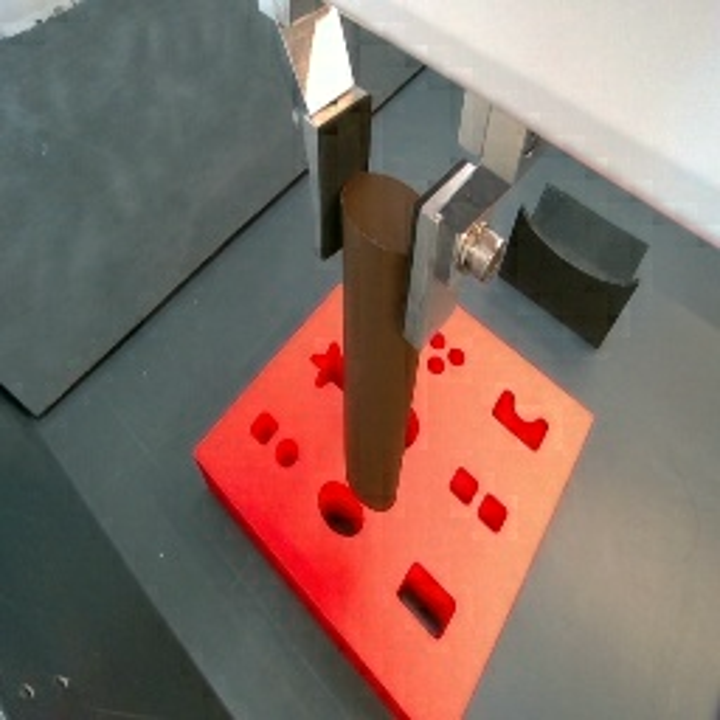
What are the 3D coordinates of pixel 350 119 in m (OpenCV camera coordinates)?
(0.000, -0.056, 0.134)

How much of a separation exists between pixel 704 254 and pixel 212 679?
61.0cm

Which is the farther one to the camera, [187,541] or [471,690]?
[187,541]

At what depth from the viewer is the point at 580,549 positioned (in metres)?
0.359

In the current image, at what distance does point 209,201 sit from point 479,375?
31.2cm

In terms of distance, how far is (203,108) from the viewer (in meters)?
0.464

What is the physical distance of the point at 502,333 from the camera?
454 mm

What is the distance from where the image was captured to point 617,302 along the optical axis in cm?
41.0

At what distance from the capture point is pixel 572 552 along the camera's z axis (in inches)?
14.06

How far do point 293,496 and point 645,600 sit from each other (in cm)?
28.2

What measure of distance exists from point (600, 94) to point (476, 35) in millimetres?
20

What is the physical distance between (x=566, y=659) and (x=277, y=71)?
525 millimetres

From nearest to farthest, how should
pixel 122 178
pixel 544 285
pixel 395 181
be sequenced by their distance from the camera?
pixel 395 181 → pixel 122 178 → pixel 544 285

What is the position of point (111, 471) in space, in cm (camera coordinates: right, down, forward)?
(-20.6, 7.0, 37.6)

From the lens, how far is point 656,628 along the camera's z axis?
0.334m

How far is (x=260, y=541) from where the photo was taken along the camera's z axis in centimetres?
32.0

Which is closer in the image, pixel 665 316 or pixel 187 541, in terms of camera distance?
pixel 187 541

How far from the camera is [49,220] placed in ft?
1.269

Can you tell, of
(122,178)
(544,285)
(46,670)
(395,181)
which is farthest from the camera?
(544,285)

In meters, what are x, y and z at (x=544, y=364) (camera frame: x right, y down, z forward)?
(0.192, 0.001, 0.439)

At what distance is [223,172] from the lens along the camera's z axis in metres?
0.480

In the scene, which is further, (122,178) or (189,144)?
(189,144)

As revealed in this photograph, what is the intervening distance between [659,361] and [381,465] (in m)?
0.380
